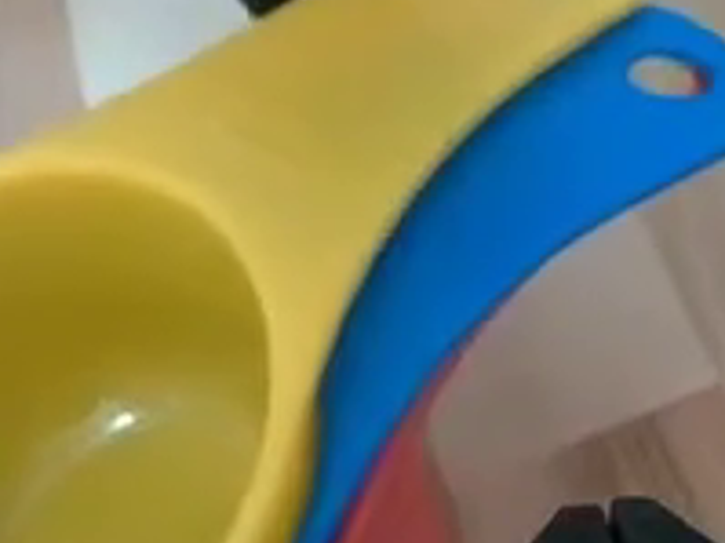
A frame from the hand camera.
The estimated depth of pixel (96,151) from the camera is 5 inches.
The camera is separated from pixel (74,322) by 6 inches.
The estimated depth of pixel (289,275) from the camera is 5 inches.
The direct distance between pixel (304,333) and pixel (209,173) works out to 1 inch.
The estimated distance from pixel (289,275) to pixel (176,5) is 6 inches.
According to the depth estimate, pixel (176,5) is 10 inches from the camera.
